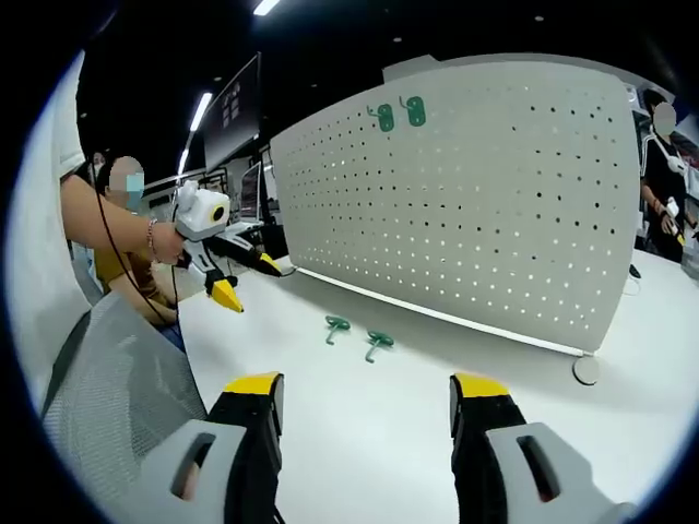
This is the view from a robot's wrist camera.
Query: Between the spot at pixel 336,330 and the spot at pixel 512,226, which is further from where the shot was taken?
Result: the spot at pixel 336,330
Query: How far from the spot at pixel 336,330 is the spot at pixel 512,226? Use mm.
Result: 298 mm
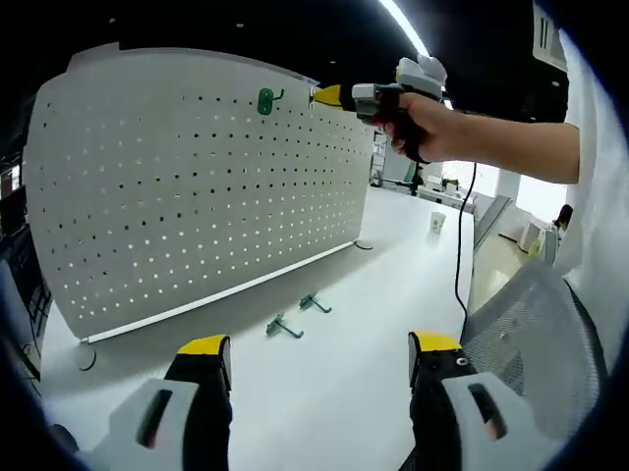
Query: Between the spot at pixel 404,341 and the spot at pixel 239,407, which is further from where the shot was taken?
Result: the spot at pixel 404,341
Query: How far from the spot at pixel 264,247 is the spot at pixel 158,266? Use mm.
Result: 188 mm
